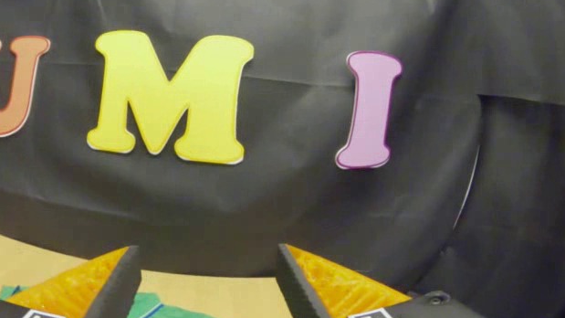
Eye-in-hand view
the depth at the point at (259,317) in mm? Digits only.
568
Estimate the camera's range to the spot at pixel (57,217). (Unit: mm) Digits only.
550
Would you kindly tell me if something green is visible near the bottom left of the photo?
Yes, there is.
So how far away from us is the spot at pixel (228,210) in this picture in mm? Digits only.
644
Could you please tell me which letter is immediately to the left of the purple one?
The yellow M
Which of the spot at pixel (214,150) and the spot at pixel (397,231) is at the front, depth-wise?
spot at pixel (214,150)
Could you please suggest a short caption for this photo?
Colourful cut-out letters on a black backdrop
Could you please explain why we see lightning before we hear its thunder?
Light travels much faster through air than sound does, so the flash reaches us first.
